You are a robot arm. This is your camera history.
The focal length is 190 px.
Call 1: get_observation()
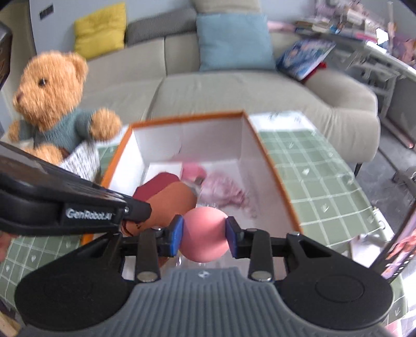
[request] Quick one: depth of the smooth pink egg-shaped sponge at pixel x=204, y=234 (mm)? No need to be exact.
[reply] 129
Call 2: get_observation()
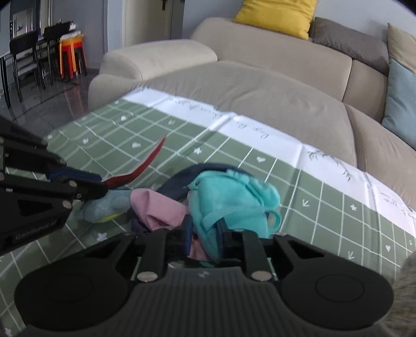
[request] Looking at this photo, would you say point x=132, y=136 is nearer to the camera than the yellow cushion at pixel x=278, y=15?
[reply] Yes
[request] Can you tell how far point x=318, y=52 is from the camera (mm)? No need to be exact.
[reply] 730
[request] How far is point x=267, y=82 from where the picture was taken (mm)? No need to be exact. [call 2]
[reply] 635
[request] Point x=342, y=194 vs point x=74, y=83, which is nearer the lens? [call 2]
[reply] point x=342, y=194
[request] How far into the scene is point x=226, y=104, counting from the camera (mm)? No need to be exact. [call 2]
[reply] 464
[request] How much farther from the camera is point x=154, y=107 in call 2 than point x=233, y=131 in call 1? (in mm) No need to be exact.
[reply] 61
